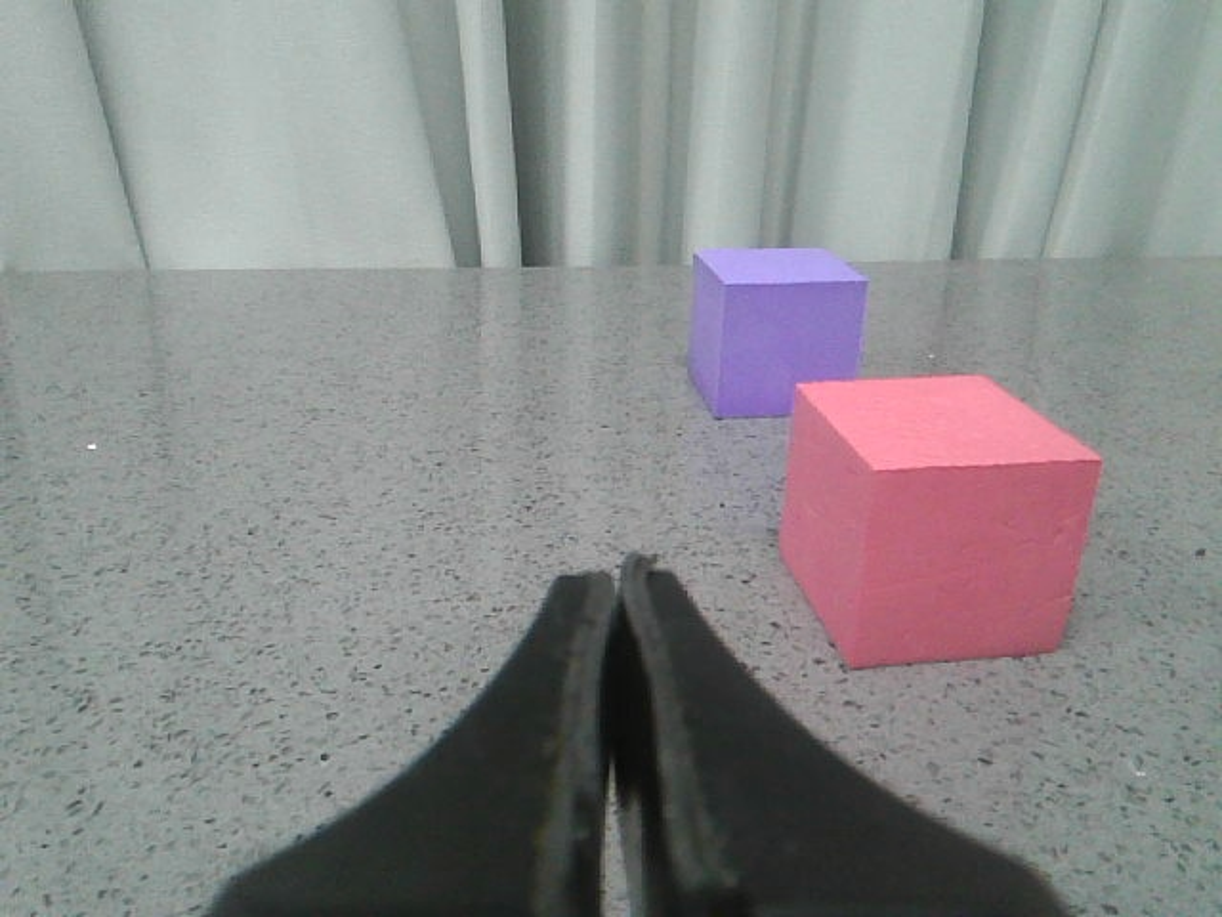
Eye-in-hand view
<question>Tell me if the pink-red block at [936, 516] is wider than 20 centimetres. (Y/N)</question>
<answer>N</answer>
